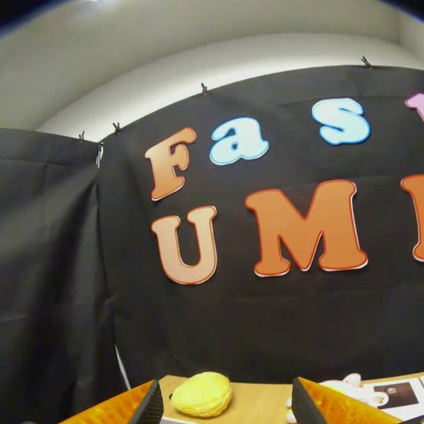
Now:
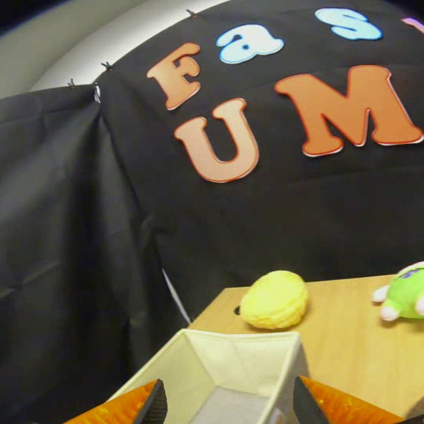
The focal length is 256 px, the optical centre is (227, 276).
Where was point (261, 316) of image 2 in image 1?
[187, 405]
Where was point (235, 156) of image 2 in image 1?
[197, 262]
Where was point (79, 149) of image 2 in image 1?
[68, 215]
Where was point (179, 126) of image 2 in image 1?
[157, 219]
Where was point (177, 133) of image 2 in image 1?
[154, 226]
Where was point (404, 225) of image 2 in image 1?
[334, 341]
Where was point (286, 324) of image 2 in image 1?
[207, 414]
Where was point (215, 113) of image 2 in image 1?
[189, 216]
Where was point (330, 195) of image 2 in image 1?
[270, 309]
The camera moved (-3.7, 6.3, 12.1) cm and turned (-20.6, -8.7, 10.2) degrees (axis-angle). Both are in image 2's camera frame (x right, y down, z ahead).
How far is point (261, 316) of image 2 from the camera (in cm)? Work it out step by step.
In image 1: (187, 405)
Lens distortion: too large to triangulate
Depth ≈ 54.4 cm
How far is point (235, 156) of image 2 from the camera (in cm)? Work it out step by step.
In image 1: (197, 262)
Lens distortion: too large to triangulate
Depth ≈ 75.9 cm
